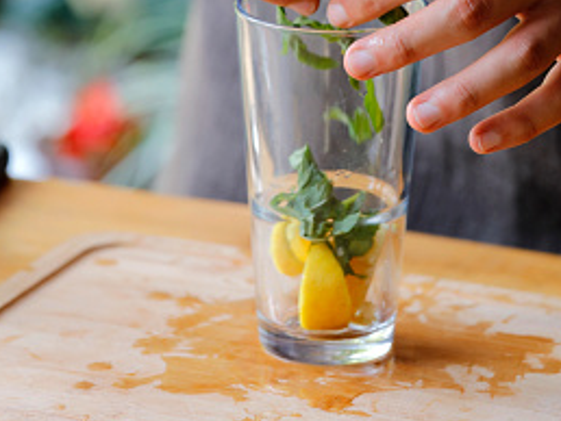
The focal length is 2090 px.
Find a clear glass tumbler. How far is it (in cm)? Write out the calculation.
Location: (322, 187)
Endpoints: (322, 1), (340, 361)
Size in the image = √((340 − 322)² + (361 − 1)²) = 360 px
Real size ≈ 14.8 cm
Distance from the camera = focal length × real size / size in the image = 2090 × 14.8 / 360 = 85.9 cm
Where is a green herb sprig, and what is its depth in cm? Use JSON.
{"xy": [366, 90], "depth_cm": 84.7}
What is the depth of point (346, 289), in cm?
85.5
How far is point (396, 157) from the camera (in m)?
0.866
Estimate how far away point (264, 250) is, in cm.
87.4
